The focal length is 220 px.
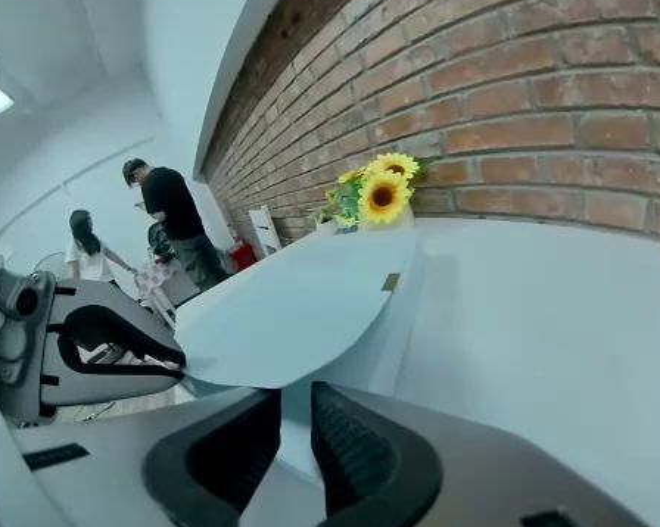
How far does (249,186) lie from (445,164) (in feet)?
3.915

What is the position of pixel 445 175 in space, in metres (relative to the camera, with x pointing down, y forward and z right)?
(-0.184, 0.437, 0.244)

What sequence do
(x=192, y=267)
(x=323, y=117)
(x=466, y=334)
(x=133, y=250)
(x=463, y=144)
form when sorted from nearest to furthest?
(x=466, y=334) → (x=463, y=144) → (x=323, y=117) → (x=192, y=267) → (x=133, y=250)

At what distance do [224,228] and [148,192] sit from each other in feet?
4.069

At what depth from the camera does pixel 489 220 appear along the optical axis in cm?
40.1

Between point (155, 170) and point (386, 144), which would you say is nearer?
point (386, 144)

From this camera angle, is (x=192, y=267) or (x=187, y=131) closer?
(x=187, y=131)

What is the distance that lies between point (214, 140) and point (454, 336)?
1.854 m

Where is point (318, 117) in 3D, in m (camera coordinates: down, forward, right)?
(-0.442, 0.611, -0.023)

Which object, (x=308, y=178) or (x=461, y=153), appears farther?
(x=308, y=178)

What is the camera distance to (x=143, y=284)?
1744mm

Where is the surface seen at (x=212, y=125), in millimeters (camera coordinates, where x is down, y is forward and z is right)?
(-856, 1129, -683)

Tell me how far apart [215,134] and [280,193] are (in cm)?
86.1

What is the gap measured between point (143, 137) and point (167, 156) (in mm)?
378

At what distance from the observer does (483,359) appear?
0.172m

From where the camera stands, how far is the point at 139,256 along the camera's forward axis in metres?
2.081

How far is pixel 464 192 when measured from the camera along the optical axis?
1.381ft

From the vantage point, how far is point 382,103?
1.481 feet

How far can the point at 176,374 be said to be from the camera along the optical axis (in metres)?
0.129

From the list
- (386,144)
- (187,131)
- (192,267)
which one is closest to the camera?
(386,144)

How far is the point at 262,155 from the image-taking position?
3.258ft

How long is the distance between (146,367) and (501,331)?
30.9cm

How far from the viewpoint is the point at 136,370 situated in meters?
0.109
